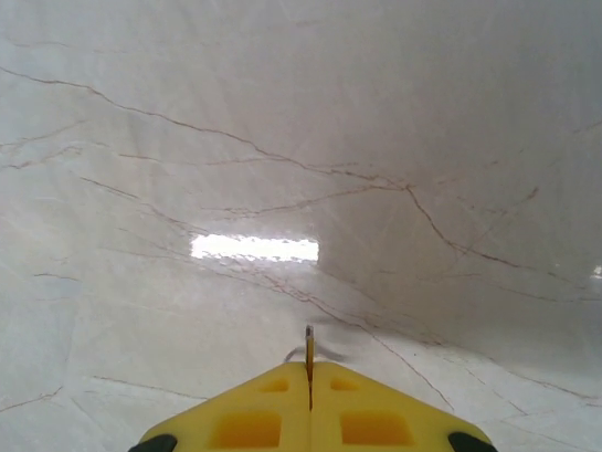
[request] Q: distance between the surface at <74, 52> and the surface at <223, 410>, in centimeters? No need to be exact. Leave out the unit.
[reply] 9
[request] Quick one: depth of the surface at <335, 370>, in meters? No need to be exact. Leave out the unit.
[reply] 0.09
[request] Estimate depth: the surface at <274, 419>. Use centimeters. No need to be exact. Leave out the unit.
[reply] 7
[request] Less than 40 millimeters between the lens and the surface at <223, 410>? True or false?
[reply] False
